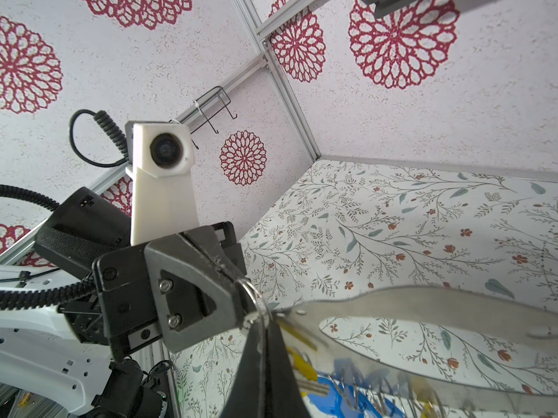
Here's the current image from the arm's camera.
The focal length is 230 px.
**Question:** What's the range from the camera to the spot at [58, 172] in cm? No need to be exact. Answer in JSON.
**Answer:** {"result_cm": 52}

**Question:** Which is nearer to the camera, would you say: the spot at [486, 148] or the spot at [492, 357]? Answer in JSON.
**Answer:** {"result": "spot at [492, 357]"}

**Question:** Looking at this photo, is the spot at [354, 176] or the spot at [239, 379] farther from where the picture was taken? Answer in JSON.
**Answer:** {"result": "spot at [354, 176]"}

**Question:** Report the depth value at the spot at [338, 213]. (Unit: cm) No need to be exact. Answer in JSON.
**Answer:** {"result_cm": 61}

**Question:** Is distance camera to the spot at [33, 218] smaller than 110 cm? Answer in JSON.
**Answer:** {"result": true}

